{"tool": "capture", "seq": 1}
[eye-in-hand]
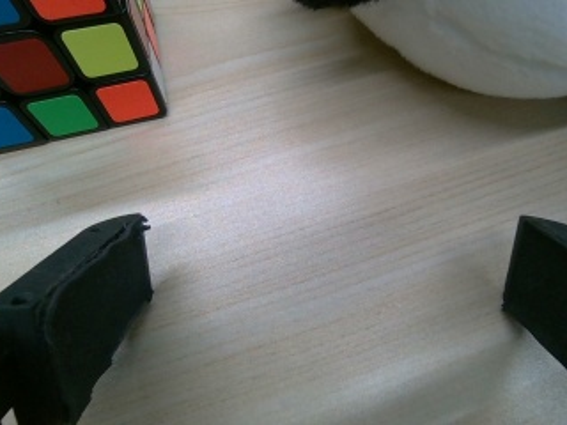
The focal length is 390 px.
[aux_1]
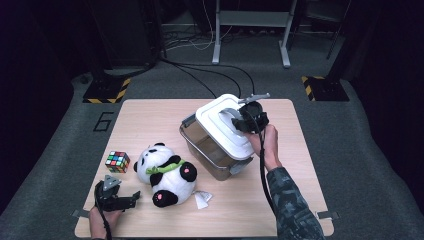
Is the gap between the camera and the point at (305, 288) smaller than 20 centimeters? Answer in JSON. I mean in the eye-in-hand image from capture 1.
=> {"value": true}
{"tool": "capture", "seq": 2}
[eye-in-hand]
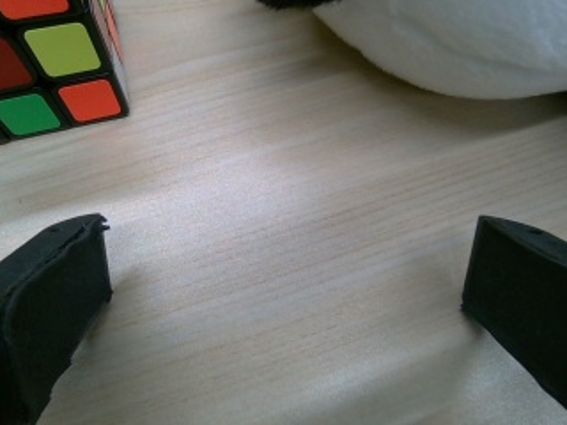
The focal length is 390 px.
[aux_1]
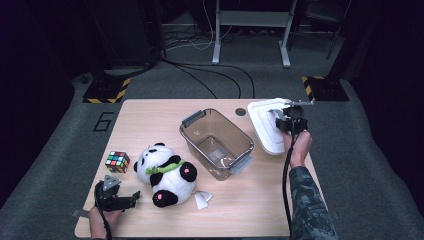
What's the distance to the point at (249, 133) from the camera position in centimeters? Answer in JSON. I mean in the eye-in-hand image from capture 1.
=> {"value_cm": 12.2}
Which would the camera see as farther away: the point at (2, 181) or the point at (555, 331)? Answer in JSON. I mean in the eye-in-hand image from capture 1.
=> {"value": "point at (2, 181)"}
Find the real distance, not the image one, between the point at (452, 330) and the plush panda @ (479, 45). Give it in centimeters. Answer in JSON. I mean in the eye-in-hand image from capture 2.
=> {"value_cm": 6.6}
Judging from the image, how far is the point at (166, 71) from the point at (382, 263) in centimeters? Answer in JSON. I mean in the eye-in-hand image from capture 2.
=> {"value_cm": 9.5}
